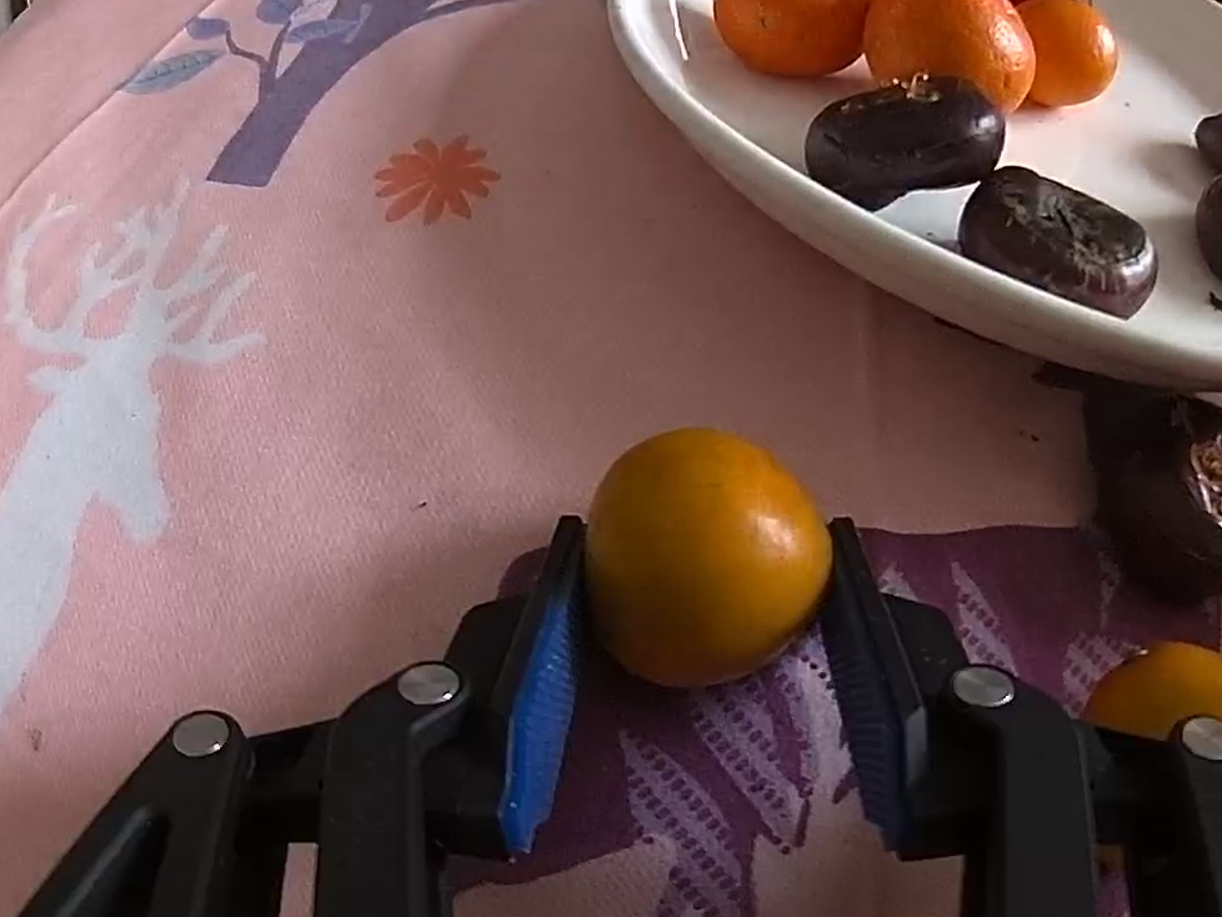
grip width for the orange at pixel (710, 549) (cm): 3
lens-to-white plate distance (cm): 24
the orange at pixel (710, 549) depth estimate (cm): 10
